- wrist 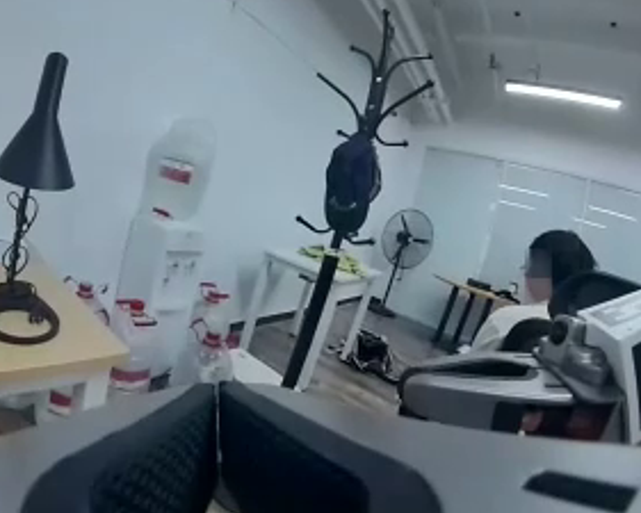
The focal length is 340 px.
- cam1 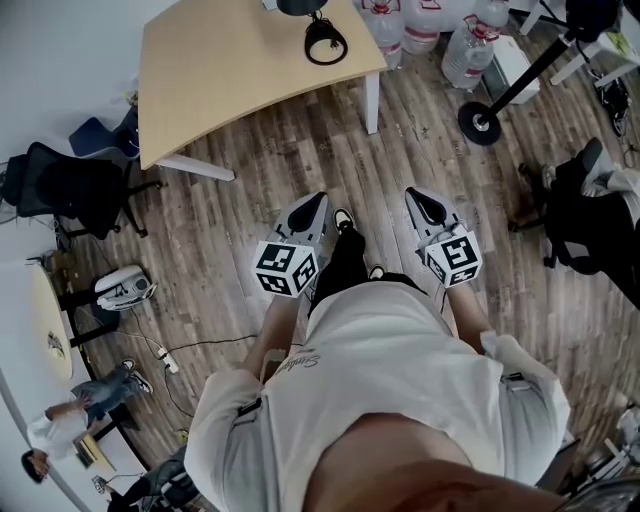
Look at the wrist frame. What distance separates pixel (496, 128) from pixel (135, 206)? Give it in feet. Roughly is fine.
about 16 feet

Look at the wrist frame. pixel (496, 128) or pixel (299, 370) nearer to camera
pixel (299, 370)

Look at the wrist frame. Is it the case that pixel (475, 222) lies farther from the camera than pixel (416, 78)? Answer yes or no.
yes

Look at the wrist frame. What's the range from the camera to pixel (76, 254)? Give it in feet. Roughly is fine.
about 4 feet

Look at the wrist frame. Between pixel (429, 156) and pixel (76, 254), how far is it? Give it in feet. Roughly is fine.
about 16 feet

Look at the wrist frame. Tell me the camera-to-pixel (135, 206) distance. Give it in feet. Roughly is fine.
about 5 feet

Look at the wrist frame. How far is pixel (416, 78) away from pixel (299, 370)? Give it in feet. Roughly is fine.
about 11 feet

